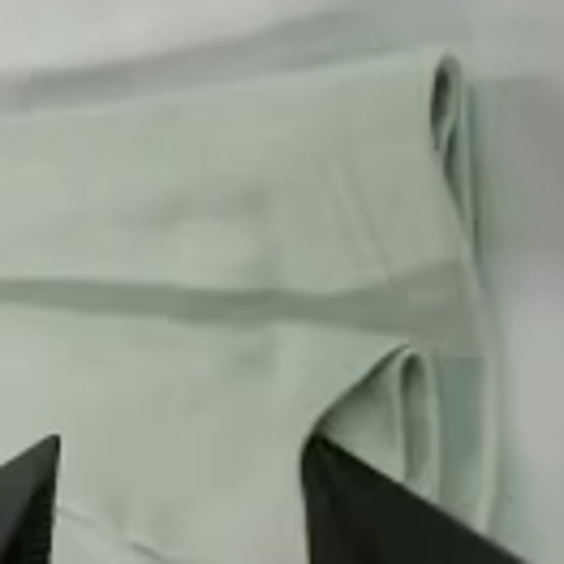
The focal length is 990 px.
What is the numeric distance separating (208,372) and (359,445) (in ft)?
0.127

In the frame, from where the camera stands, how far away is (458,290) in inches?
7.64

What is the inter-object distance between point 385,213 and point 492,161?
0.073 ft

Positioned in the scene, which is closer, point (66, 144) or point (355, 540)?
point (355, 540)

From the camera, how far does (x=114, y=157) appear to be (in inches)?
8.83

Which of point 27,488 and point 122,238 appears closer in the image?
point 27,488

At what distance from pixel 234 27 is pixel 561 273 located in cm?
8.2

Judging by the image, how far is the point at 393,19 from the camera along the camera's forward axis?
18.8cm

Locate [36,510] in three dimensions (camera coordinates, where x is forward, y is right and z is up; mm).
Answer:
(168, -42, -40)

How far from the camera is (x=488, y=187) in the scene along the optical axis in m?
0.188

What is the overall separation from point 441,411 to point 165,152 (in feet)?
0.263

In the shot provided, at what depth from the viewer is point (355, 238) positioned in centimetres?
20.0

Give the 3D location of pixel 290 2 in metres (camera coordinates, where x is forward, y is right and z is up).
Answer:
(0.199, 0.002, 0.056)

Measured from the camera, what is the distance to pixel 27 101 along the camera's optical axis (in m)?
0.246

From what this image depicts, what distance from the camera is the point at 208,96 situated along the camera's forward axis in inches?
8.26

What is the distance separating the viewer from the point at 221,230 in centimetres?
21.2

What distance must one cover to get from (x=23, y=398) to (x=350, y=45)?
0.418 ft

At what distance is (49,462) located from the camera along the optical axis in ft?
0.577

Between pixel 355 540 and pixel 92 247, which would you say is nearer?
pixel 355 540

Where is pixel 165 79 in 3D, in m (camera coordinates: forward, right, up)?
(0.221, -0.026, 0.046)

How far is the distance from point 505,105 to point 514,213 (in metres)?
0.020
